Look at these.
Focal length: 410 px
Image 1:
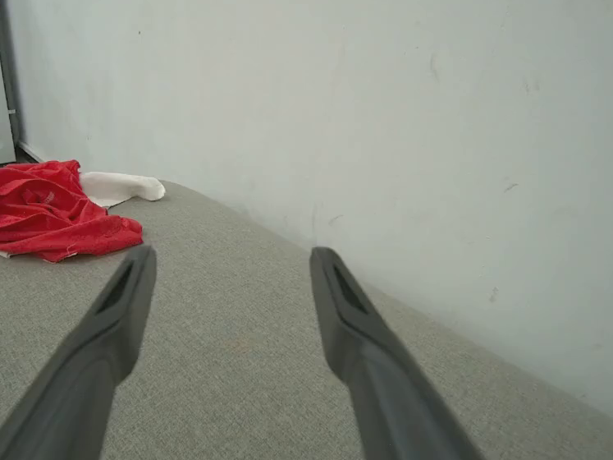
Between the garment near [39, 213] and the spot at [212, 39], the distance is 0.430 m.
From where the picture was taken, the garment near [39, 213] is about 0.400 m away.
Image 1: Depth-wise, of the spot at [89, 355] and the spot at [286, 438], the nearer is the spot at [89, 355].
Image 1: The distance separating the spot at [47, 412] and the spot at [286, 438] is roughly 0.230 m.
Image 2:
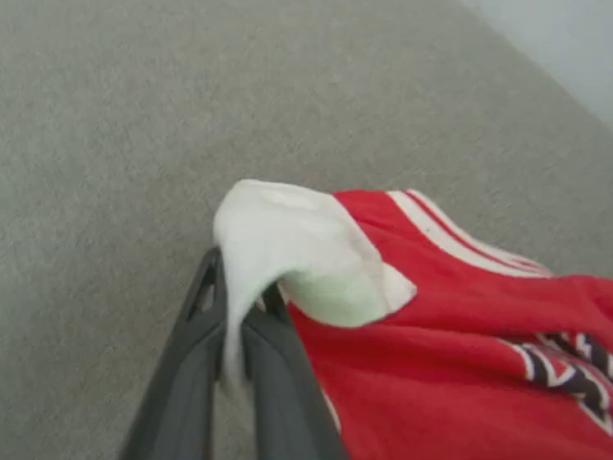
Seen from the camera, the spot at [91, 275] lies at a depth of 0.185 m.
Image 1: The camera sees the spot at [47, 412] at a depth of 0.059 m.
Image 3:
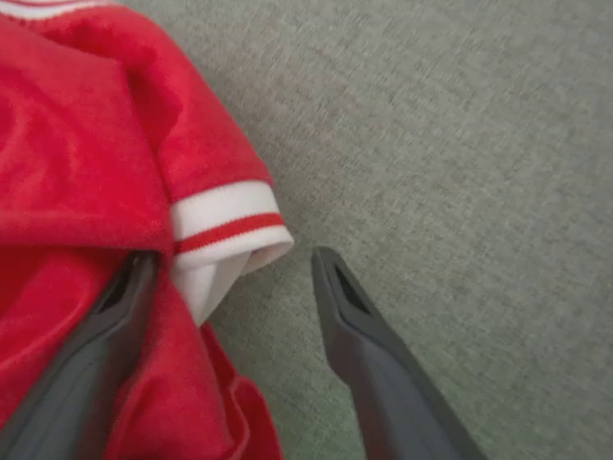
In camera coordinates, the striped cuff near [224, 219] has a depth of 0.094 m.
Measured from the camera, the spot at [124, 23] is 0.102 m away.
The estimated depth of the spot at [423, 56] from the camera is 0.155 m.
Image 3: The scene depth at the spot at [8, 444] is 0.054 m.
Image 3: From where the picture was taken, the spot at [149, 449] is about 0.086 m away.
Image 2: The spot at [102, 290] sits 0.183 m from the camera.
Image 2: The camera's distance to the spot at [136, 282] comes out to 0.187 m.
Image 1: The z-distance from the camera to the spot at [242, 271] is 0.426 m.
